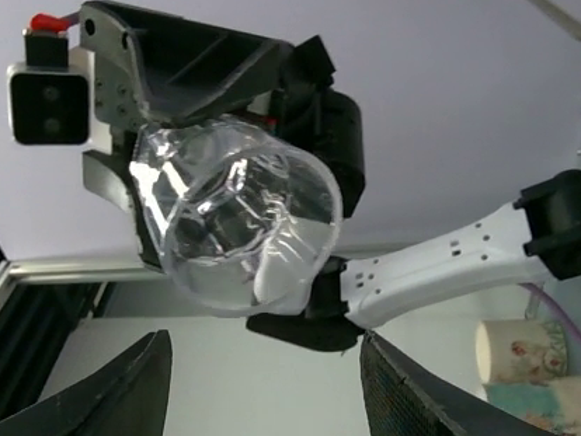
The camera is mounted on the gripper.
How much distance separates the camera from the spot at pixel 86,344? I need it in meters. 3.268 m
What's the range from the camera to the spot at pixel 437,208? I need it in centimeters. 84.5 cm
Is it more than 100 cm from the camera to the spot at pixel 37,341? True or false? true
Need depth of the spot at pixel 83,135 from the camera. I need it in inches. 12.5 in
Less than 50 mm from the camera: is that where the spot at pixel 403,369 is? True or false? false
